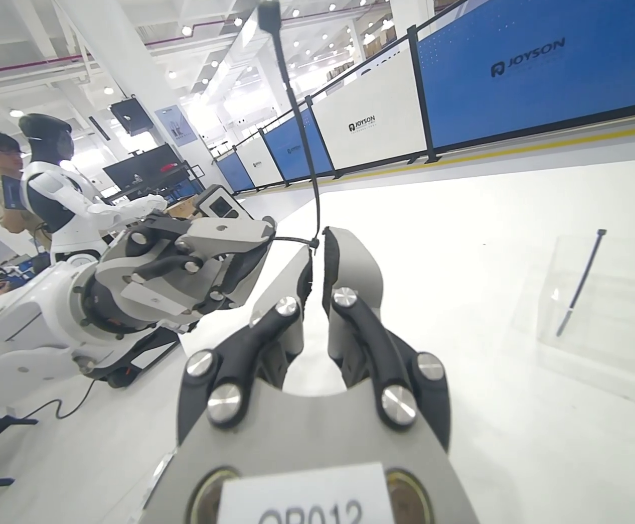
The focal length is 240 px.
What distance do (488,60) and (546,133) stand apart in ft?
2.350

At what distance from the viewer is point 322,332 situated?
287 mm

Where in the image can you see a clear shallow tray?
(572, 321)

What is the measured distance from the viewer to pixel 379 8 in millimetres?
5432

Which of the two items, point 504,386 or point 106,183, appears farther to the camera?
point 106,183

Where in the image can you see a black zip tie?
(297,111)

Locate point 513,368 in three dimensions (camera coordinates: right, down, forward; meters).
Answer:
(0.153, 0.082, 0.177)

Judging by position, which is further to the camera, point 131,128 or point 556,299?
point 131,128

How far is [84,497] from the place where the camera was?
1080mm

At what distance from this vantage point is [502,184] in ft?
1.260

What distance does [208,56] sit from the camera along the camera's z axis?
5.596 m

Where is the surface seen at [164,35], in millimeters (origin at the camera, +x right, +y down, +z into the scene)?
(-3691, -5496, 5146)

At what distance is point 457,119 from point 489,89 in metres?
0.282

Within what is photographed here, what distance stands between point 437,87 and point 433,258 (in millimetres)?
2326

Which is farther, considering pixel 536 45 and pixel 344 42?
pixel 344 42

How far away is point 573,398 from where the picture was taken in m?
0.150

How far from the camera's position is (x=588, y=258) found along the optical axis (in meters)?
0.218

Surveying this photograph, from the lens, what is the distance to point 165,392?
1.355m

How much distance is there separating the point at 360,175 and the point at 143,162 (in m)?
3.943
